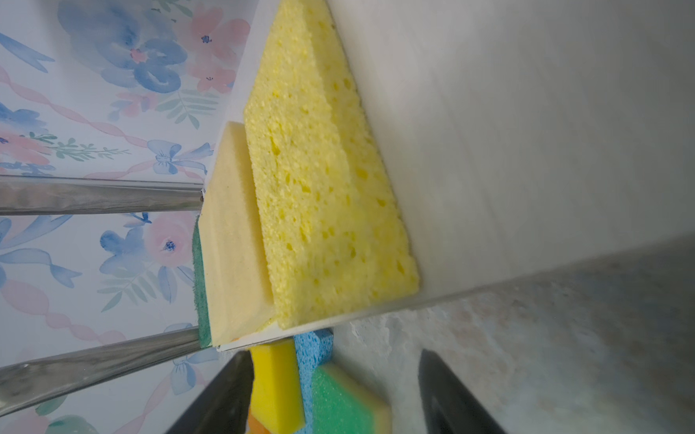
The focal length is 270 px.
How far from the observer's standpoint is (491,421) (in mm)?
64

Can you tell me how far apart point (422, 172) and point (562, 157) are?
3.2cm

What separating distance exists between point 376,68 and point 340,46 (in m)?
0.023

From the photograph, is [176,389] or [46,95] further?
[176,389]

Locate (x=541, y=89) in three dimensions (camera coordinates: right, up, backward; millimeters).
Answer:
(39, 24, -55)

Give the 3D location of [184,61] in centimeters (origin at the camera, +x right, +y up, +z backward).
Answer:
(-24.4, 21.8, -38.3)

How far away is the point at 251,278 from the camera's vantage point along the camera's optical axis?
0.139 m

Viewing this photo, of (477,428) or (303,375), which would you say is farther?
(303,375)

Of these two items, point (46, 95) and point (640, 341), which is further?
point (46, 95)

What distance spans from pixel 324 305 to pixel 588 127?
7.9 centimetres

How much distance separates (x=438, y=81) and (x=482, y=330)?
0.111 metres

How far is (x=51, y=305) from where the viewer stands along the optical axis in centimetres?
50.2

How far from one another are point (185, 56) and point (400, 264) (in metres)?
0.459

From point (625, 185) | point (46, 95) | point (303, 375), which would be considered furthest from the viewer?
point (46, 95)

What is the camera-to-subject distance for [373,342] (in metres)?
0.188

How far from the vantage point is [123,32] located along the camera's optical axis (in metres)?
0.328

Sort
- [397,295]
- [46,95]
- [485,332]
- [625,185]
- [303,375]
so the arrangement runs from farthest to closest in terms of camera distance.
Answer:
[46,95] > [303,375] > [485,332] > [397,295] > [625,185]

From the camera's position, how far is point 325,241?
3.54 inches

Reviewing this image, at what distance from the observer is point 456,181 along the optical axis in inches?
2.73

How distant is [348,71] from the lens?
0.100 m

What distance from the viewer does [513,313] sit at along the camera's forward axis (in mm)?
120

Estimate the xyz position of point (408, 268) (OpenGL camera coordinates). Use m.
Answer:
(0.017, -0.014, -0.077)

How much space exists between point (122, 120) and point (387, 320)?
1.839 ft
